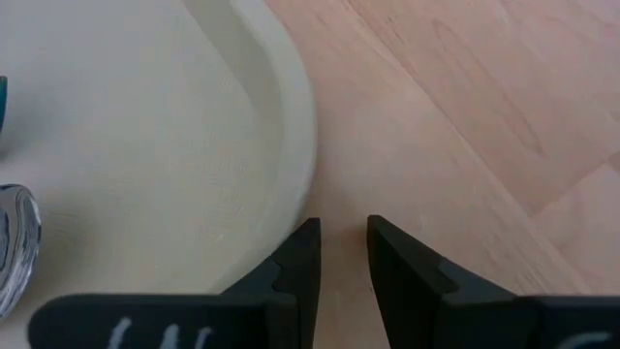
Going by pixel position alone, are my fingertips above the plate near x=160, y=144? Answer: no
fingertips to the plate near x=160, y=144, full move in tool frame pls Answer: left: 7.1 centimetres, up: 2.4 centimetres, forward: 2.5 centimetres
